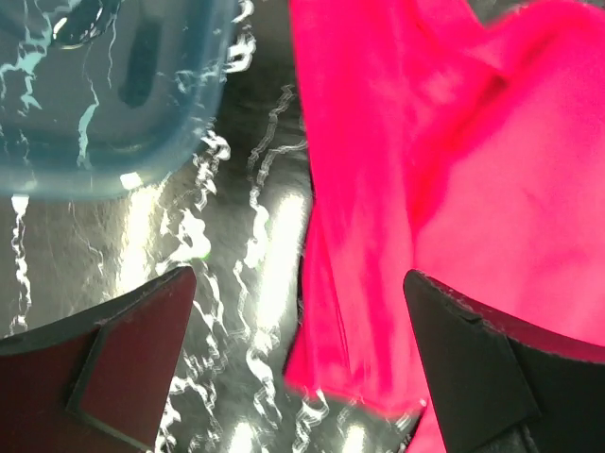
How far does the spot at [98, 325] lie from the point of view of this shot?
About 3.3 inches.

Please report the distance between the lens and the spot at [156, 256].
11.9 inches from the camera.

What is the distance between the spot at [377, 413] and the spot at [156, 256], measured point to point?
Just about 11.1 inches.

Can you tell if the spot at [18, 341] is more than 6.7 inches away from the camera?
no

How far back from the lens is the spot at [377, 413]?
It's roughly 15.5 inches from the lens.

